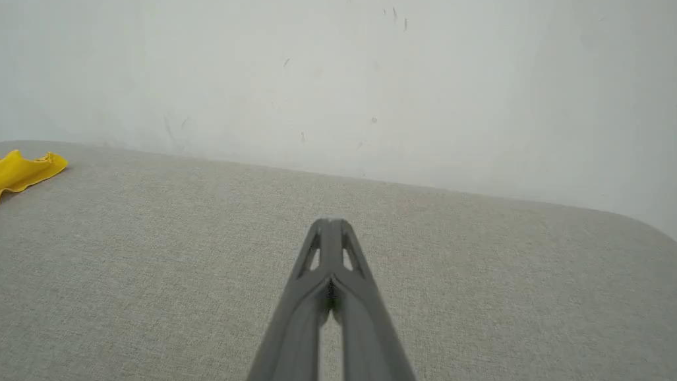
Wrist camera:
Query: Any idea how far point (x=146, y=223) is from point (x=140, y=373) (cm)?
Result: 16.8 centimetres.
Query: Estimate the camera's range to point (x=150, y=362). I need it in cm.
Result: 20.5 centimetres.
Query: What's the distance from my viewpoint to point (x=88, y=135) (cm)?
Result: 66.7 centimetres.
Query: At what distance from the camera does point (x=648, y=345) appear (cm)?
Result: 25.1 centimetres.
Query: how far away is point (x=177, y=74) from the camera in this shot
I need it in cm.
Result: 57.2 centimetres.
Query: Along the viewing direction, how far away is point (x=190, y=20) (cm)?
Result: 52.4 centimetres.
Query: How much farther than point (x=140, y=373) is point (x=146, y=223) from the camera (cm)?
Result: 12.8 centimetres.
